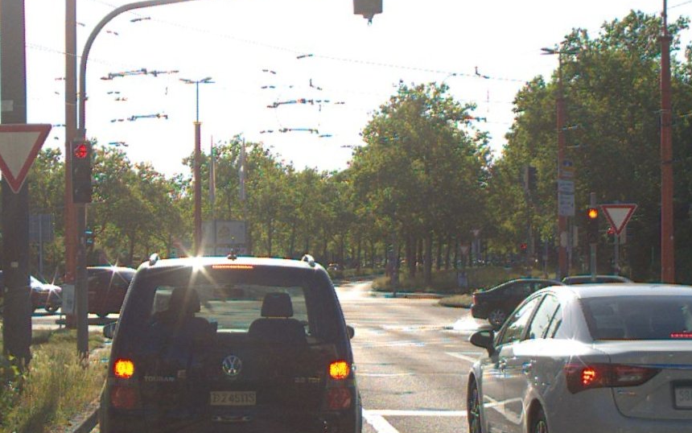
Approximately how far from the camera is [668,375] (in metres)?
8.35

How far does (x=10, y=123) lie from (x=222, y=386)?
7.27 meters

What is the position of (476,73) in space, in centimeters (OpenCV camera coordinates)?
(344, -361, 3504)

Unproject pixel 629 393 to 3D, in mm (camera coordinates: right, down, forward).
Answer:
(1797, 1076, 8386)

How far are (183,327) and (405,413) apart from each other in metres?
5.60

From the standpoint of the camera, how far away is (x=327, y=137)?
39.0m

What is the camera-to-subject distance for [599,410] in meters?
8.37

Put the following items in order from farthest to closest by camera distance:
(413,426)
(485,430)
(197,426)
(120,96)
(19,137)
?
1. (120,96)
2. (19,137)
3. (413,426)
4. (485,430)
5. (197,426)

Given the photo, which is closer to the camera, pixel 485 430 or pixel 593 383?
pixel 593 383

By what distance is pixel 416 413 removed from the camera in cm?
1470

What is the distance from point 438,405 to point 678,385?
7.47 m

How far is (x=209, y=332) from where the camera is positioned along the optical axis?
9.68 metres

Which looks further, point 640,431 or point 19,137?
point 19,137

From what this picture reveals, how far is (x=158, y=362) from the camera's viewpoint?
7.91 m

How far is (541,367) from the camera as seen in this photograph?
367 inches

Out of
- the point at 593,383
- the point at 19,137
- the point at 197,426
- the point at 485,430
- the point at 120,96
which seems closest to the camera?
the point at 197,426

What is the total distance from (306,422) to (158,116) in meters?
25.3

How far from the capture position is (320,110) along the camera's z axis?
36.7 metres

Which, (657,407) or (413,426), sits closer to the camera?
(657,407)

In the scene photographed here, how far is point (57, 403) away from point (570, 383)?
245 inches

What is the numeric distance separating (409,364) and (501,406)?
12.4 m

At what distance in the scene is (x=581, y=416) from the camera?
8.52 m

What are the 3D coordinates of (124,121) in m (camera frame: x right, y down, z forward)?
(-5.68, -2.34, 33.12)
